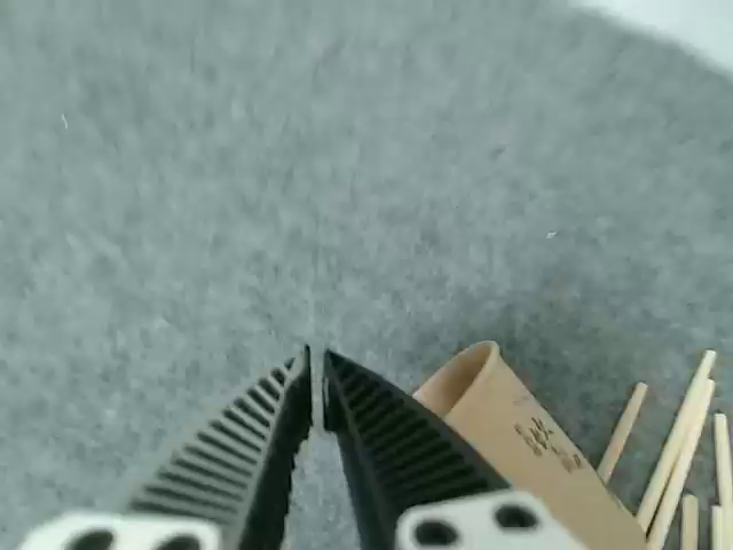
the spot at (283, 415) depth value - 4 inches
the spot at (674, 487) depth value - 8 inches
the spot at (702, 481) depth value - 9 inches
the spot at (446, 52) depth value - 10 inches
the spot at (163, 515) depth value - 3 inches
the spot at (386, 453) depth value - 4 inches
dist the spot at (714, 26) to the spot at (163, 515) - 14 inches
